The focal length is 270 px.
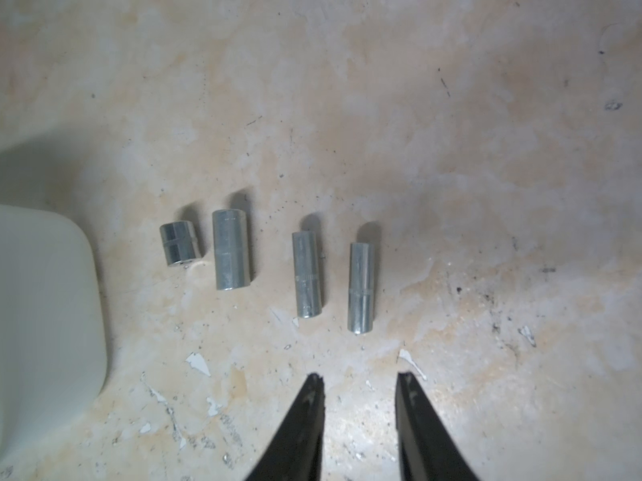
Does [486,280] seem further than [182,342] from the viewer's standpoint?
No

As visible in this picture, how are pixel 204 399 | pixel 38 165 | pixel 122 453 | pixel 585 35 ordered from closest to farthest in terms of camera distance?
pixel 585 35 → pixel 204 399 → pixel 122 453 → pixel 38 165

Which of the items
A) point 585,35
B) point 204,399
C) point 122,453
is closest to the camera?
point 585,35

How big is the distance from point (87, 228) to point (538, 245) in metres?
0.316

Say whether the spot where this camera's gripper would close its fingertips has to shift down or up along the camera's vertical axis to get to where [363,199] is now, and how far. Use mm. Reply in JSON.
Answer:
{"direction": "up", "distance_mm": 73}

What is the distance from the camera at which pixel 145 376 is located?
215 mm

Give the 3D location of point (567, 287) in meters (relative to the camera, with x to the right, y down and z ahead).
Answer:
(0.132, 0.024, 0.131)

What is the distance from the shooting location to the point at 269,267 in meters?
0.185

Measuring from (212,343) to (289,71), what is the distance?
18.1 cm

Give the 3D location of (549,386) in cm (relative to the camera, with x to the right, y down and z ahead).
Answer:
(12.3, 7.3, 13.3)

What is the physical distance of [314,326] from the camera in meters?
0.175

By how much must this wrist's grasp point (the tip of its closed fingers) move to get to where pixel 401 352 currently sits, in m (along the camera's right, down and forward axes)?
(0.037, 0.013, 0.062)

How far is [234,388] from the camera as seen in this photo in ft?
0.629

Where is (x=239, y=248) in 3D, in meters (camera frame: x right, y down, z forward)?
(-0.050, 0.005, 0.176)

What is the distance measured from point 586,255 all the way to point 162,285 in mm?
269

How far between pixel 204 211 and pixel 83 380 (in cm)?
12.8

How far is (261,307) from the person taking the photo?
0.187 metres

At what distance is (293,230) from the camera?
0.180 meters

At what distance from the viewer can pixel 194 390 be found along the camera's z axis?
0.661 ft

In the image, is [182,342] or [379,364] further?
[182,342]

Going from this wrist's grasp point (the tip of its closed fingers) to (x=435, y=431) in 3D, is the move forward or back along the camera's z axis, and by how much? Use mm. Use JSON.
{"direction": "back", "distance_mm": 34}

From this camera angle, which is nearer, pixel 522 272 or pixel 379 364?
pixel 522 272

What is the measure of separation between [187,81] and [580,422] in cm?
31.5

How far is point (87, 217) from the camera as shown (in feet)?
0.767

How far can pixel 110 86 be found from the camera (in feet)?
0.753

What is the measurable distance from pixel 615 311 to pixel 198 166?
26.5 centimetres

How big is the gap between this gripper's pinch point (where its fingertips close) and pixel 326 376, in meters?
0.082
